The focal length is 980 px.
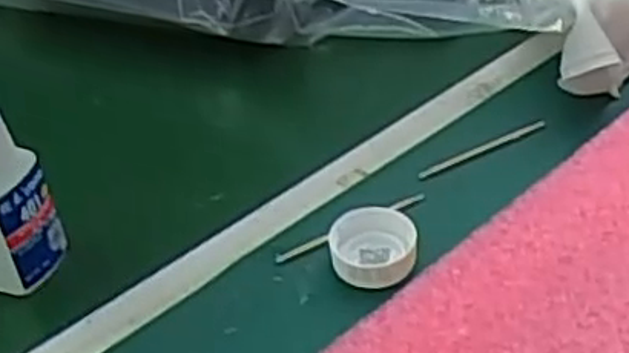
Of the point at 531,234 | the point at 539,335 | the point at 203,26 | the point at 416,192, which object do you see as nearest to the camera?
the point at 539,335

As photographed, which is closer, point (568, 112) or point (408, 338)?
point (408, 338)

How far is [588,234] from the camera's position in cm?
32.5

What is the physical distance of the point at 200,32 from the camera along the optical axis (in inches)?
19.85

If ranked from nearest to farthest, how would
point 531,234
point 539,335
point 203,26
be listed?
point 539,335 < point 531,234 < point 203,26

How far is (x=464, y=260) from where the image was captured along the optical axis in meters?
0.320

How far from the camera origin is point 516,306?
0.303m

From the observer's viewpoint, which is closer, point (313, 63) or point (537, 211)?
point (537, 211)

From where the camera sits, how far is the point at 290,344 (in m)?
0.337

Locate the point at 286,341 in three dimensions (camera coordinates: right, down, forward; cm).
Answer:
(-1.0, 5.7, 33.7)

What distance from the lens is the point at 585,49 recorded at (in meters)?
0.384

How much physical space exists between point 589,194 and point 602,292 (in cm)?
4.7

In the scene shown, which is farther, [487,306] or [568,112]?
[568,112]

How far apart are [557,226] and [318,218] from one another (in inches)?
3.54

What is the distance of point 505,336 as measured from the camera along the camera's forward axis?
0.964 feet

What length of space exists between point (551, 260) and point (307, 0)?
217mm

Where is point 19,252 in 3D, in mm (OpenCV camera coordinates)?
(-111, 29, 372)

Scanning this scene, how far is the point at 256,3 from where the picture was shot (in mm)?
496

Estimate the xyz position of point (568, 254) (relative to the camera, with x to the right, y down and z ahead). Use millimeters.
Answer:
(83, 25, 319)

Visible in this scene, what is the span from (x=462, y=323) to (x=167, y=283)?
0.383 feet

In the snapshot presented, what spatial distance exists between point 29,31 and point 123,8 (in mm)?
85

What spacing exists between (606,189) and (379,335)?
10.2 cm

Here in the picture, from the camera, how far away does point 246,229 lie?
14.99 inches
